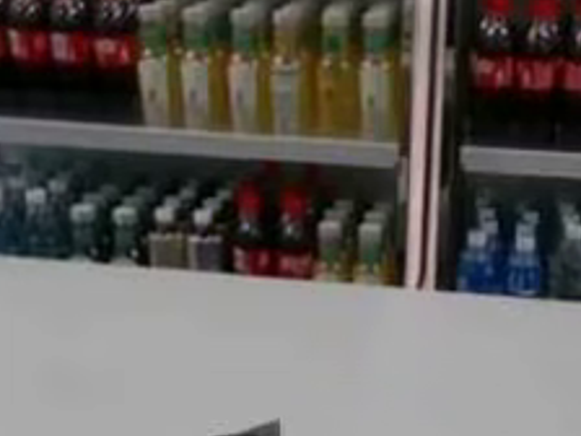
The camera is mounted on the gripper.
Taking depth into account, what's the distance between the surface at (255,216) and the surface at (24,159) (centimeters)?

Approximately 57.2 cm

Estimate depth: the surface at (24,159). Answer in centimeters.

Approximately 185.7 cm

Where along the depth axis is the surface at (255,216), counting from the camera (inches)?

Approximately 60.2 in

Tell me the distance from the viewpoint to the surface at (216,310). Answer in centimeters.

Approximately 60.0 cm

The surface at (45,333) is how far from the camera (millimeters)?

Approximately 571 mm

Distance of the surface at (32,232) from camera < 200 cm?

Yep

